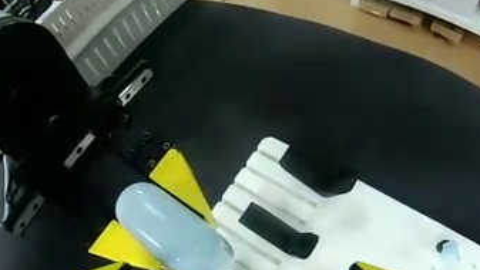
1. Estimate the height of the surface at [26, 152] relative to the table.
about 17 centimetres
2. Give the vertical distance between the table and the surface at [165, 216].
about 16 centimetres
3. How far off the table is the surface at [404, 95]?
about 0 centimetres
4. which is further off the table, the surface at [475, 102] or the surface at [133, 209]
the surface at [133, 209]
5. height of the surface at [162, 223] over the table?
about 16 centimetres
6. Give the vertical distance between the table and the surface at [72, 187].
about 14 centimetres
